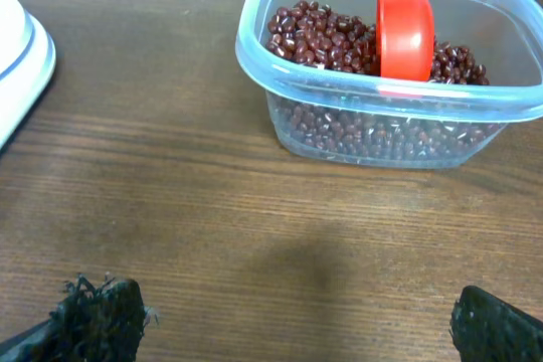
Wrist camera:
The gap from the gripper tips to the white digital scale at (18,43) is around 0.241 m.
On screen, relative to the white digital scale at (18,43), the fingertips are lower.
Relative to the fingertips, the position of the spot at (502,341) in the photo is lower.
